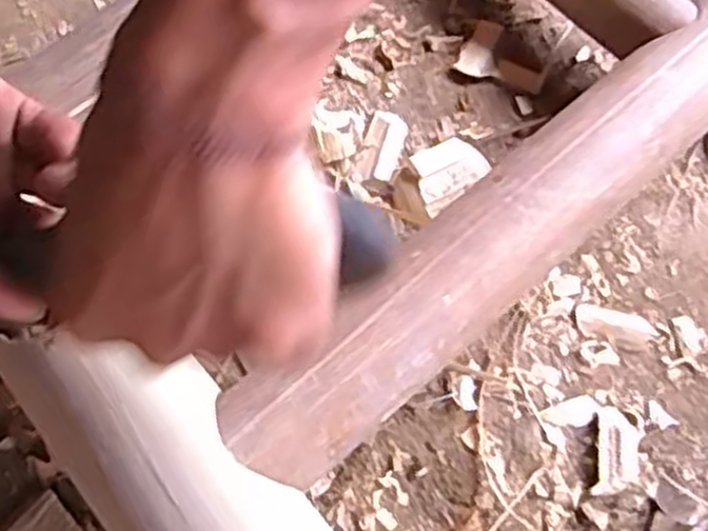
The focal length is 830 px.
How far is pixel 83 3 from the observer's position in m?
0.54

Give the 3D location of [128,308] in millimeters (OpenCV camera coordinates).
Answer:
(-67, 12, 240)

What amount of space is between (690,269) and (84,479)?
1.119ft

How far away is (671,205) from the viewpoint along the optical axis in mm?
491

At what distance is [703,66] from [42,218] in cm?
33.9

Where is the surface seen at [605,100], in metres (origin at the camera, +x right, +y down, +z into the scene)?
(0.127, -0.085, 0.428)

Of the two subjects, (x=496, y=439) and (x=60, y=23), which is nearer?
(x=496, y=439)

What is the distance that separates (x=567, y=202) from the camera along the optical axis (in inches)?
15.93

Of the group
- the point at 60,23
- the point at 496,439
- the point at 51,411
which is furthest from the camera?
the point at 60,23

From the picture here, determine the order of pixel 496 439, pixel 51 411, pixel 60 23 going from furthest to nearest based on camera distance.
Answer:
1. pixel 60 23
2. pixel 496 439
3. pixel 51 411

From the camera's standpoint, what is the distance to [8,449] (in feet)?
1.41

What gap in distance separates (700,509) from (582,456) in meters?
0.06

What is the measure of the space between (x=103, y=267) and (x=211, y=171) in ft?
0.15

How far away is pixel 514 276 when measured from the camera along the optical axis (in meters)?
0.40

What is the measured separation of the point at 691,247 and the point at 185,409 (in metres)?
0.30

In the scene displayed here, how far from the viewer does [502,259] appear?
393 mm

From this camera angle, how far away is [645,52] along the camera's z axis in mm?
446

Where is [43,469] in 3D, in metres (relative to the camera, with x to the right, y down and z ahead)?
(-0.163, 0.106, 0.426)

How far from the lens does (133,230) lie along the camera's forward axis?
0.740ft

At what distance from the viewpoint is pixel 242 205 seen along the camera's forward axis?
0.735 ft

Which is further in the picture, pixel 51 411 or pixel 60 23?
pixel 60 23

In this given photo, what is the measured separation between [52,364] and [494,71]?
1.043ft
